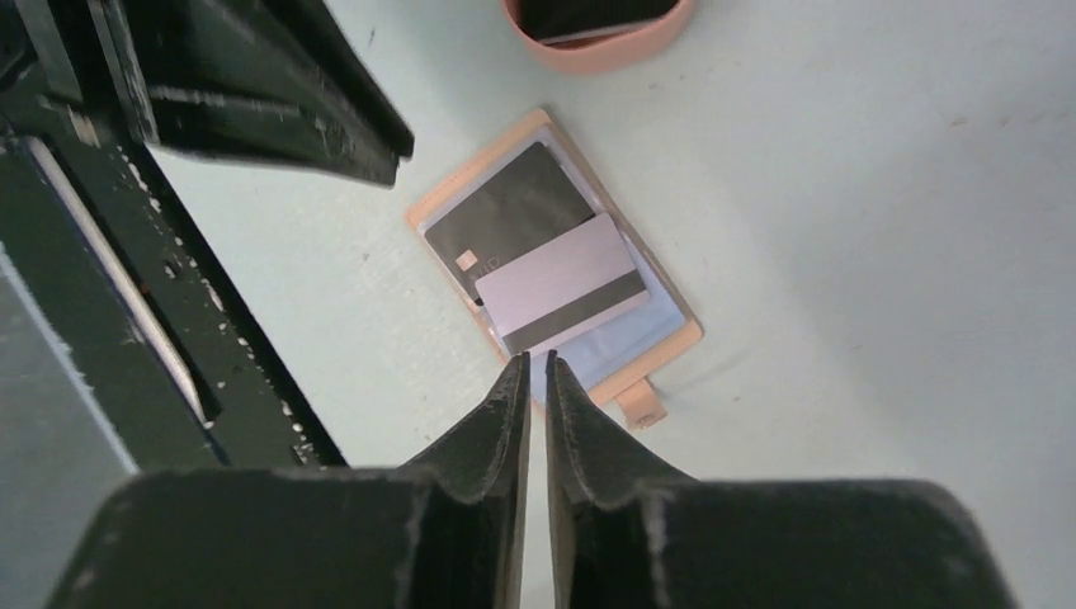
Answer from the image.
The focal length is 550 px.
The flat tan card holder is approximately 10 cm in width.
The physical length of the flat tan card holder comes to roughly 18 cm.
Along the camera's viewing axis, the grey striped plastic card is 31 cm out.
